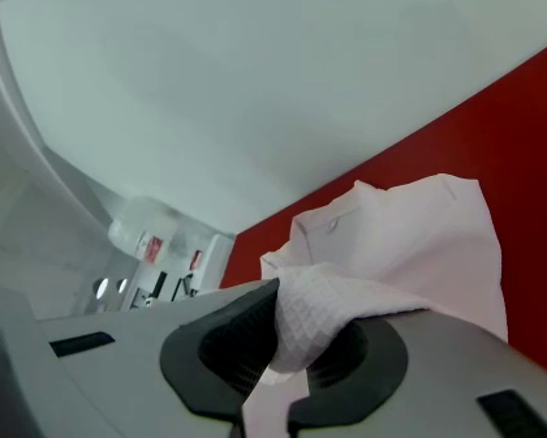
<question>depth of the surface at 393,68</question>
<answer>20.3 centimeters</answer>
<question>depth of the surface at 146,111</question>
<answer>40.6 centimeters</answer>
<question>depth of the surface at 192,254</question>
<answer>93.0 centimeters</answer>
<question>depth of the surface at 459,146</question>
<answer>20.4 centimeters</answer>
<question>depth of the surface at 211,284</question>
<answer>88.8 centimeters</answer>
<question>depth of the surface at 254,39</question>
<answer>22.1 centimeters</answer>
